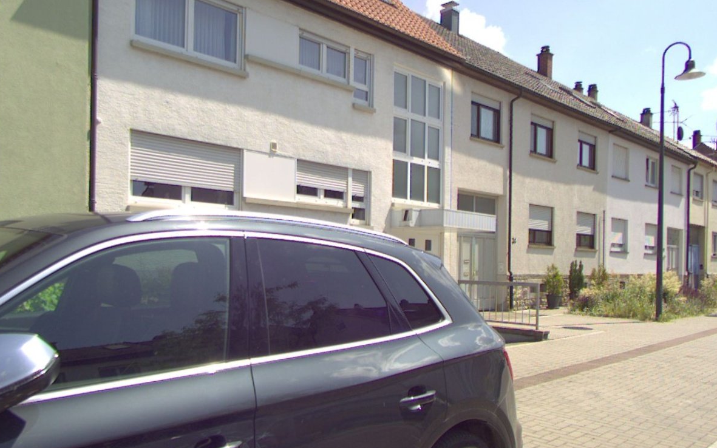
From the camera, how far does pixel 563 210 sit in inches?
879

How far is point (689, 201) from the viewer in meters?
32.8

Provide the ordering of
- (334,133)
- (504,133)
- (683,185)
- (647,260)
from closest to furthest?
(334,133) < (504,133) < (647,260) < (683,185)

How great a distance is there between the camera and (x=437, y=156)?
17126 millimetres

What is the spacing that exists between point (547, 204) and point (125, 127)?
15.6m

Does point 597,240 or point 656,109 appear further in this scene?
point 656,109

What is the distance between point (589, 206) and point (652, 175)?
24.3ft

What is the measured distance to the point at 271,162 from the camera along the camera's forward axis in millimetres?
12272

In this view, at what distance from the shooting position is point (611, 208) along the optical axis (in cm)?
2543

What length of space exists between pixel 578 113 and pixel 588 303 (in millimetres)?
7411

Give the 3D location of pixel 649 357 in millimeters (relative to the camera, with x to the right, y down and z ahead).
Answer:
(4473, 2023, 10007)

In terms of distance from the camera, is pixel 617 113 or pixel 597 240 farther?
pixel 617 113

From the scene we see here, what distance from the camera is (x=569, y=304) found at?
19234 mm

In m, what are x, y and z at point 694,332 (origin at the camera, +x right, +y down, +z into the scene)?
(7.15, 2.28, 14.00)

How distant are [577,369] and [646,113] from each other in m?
37.2

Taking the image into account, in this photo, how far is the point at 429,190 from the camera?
17280 mm

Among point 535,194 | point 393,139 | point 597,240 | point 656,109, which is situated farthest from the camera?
point 656,109

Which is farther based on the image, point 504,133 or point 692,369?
point 504,133

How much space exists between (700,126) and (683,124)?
1598 cm

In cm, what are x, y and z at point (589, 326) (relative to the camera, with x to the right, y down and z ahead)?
(520, 229, 1451)

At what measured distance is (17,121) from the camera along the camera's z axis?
8.43 metres

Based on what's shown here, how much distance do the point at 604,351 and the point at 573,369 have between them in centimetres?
229

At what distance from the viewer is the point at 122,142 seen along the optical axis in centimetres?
981
